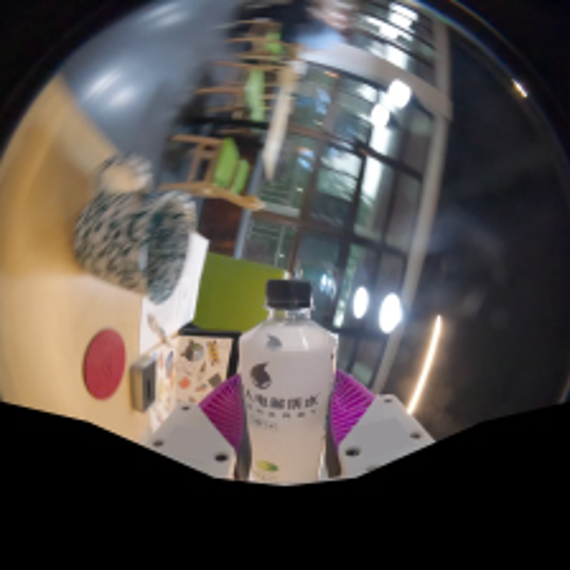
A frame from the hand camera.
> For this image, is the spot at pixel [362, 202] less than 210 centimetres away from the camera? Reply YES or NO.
NO
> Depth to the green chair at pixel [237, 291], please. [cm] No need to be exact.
approx. 111 centimetres
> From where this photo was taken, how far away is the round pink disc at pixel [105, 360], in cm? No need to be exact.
approx. 23 centimetres
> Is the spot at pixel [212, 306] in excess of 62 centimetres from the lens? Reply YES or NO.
YES
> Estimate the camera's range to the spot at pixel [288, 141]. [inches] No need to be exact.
approx. 100 inches
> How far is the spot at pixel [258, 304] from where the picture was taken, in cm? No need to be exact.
approx. 113 centimetres
